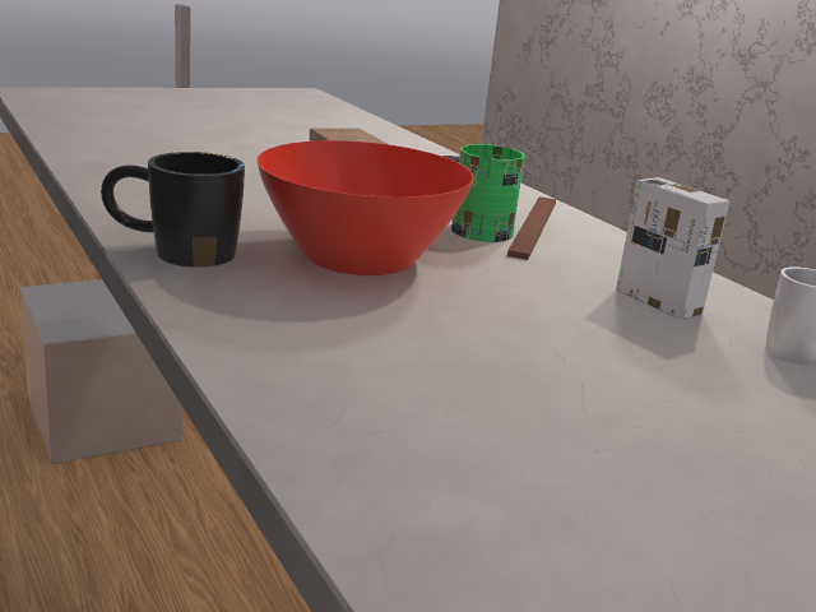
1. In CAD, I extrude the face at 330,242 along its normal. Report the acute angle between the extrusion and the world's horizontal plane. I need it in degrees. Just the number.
31
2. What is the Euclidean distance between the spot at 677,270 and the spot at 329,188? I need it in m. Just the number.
0.313
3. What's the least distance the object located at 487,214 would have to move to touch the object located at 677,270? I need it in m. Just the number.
0.134
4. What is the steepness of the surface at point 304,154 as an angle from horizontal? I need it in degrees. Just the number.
72
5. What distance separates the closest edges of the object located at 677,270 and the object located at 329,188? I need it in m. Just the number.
0.129
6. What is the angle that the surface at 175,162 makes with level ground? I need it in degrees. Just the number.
89
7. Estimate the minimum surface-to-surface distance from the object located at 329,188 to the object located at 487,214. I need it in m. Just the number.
0.032
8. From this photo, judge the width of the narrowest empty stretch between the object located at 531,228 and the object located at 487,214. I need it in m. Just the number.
0.005
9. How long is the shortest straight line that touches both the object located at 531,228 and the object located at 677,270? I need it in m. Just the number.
0.088
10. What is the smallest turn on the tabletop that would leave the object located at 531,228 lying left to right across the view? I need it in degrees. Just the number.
74
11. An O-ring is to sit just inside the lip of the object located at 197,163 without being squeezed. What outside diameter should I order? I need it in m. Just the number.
0.065
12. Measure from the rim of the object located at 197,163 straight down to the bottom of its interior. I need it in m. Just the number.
0.071
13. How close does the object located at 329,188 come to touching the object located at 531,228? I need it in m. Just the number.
0.071
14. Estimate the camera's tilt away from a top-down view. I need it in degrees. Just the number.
67
